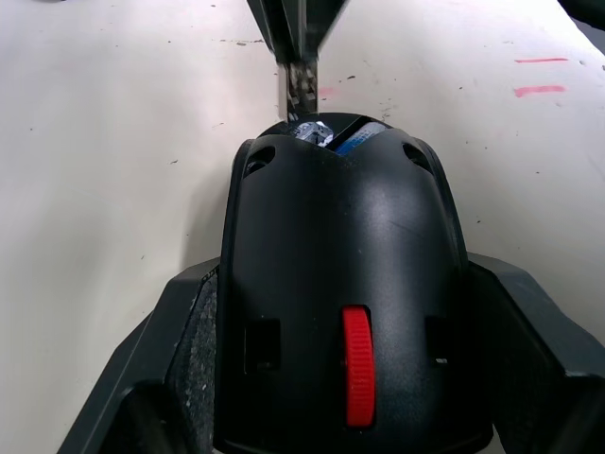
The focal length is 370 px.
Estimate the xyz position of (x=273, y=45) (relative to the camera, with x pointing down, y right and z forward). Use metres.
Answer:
(-0.048, -0.008, 0.099)

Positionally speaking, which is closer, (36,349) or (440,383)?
(440,383)

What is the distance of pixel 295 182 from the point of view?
0.090 m

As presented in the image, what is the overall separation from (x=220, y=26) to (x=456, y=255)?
16.9 cm

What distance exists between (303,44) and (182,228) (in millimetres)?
67

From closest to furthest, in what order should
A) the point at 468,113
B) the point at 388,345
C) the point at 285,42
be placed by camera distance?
the point at 388,345
the point at 285,42
the point at 468,113

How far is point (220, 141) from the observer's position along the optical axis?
0.474ft

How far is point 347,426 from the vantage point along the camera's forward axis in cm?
6.6

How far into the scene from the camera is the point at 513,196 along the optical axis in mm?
127

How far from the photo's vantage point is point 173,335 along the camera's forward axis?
0.199 feet

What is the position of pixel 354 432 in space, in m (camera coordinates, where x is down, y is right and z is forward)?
(0.037, 0.009, 0.066)

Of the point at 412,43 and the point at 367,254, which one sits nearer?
the point at 367,254

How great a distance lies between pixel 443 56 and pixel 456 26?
0.028m

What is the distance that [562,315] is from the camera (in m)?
0.063

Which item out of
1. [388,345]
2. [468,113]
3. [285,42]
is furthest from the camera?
[468,113]

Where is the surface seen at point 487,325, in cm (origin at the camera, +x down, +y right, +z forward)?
(2.0, 3.7, 7.5)

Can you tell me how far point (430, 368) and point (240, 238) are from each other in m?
0.048

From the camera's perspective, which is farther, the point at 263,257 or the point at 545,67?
the point at 545,67

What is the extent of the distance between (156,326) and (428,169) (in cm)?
7.8

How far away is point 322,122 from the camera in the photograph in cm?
10.9

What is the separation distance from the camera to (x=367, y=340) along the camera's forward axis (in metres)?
0.069

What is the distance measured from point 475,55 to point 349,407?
0.569 feet

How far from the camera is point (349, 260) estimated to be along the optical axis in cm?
7.9
